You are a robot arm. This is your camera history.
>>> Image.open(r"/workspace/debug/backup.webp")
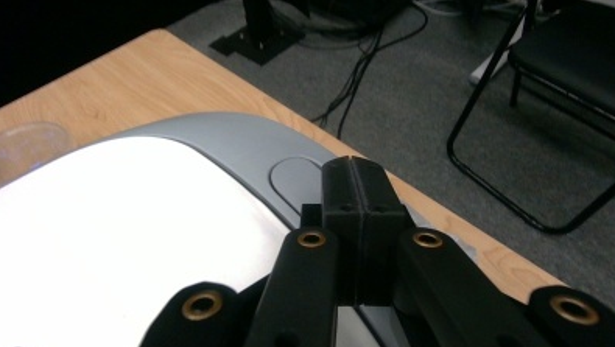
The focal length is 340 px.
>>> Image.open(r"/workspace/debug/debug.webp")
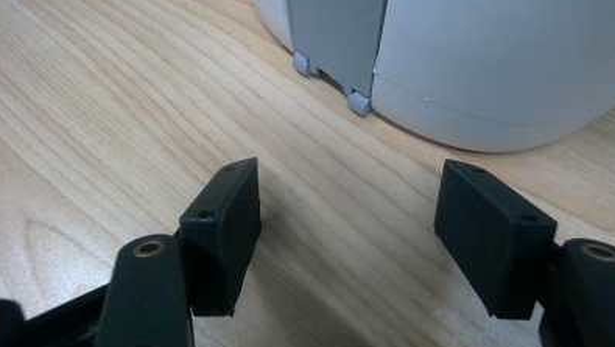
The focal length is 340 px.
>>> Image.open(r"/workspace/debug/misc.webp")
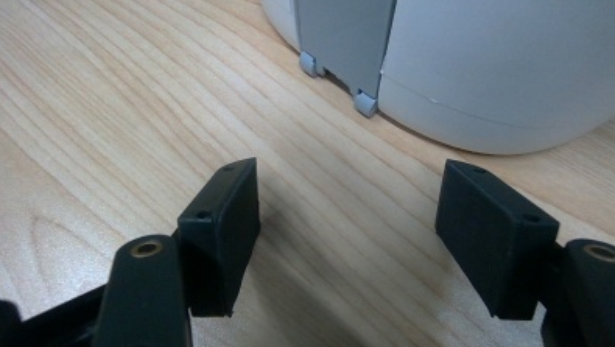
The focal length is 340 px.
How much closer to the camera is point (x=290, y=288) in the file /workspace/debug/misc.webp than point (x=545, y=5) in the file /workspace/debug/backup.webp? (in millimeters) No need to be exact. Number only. 1342
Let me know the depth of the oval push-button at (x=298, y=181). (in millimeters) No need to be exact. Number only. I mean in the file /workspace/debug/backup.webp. 120
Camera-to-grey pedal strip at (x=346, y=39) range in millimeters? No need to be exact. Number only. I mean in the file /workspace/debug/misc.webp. 108
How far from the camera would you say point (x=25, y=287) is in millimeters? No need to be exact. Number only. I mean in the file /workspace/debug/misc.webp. 102
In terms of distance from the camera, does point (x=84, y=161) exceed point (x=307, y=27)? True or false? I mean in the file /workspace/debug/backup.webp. False.
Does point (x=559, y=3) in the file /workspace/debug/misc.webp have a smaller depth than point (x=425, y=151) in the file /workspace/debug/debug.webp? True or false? True.
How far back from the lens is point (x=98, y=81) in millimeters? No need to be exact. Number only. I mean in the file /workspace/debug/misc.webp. 142
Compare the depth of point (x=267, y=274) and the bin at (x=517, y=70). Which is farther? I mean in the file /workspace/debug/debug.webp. point (x=267, y=274)
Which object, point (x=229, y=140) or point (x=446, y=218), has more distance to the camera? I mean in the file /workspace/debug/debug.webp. point (x=229, y=140)
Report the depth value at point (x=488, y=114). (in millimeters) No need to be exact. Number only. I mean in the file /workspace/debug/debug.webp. 96
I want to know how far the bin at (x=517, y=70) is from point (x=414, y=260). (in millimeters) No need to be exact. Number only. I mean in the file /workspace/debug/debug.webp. 59
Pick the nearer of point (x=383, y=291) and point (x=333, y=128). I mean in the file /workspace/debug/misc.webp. point (x=383, y=291)
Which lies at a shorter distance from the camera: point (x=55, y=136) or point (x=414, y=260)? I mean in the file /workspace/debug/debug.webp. point (x=414, y=260)
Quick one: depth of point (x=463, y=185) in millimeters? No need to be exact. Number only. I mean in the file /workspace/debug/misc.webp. 80
